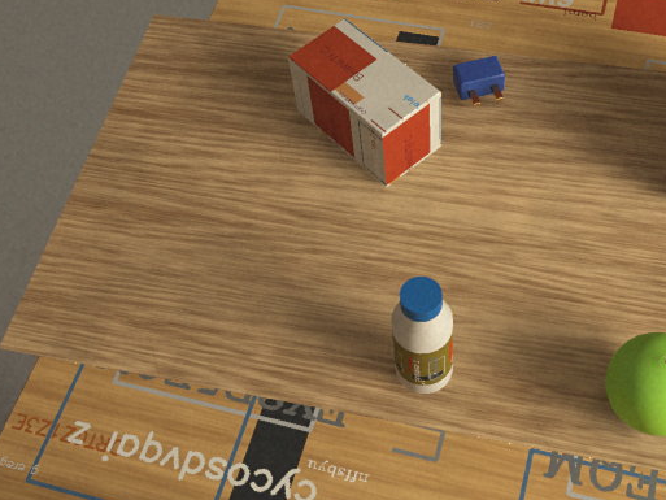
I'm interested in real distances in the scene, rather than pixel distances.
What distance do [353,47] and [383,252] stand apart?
0.611ft

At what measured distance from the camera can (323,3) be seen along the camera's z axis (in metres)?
1.050

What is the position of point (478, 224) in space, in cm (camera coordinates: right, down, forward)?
(12.5, -2.2, 88.4)

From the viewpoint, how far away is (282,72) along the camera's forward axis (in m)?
1.003

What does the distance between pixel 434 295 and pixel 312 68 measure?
0.279m

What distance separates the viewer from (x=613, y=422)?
77.4cm

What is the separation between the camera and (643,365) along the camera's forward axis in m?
0.724

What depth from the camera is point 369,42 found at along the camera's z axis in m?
0.911

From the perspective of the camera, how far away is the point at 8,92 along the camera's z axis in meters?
2.157

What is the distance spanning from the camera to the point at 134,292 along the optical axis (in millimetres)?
878

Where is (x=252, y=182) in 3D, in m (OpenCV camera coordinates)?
(-0.073, -0.061, 0.931)

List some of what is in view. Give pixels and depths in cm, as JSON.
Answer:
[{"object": "charger", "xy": [479, 79], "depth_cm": 94.2}, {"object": "bottle", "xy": [422, 337], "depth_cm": 73.1}]

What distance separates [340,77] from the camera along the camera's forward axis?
0.891 meters

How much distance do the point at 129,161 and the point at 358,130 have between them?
22.5cm
